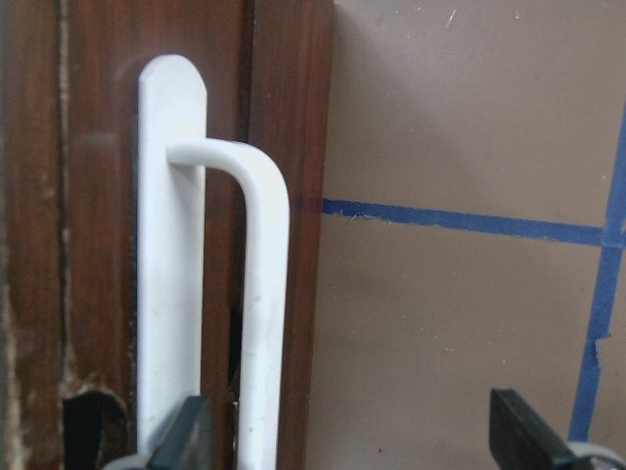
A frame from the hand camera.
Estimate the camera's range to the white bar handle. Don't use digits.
Twelve centimetres.

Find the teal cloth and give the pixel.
Teal cloth not found.

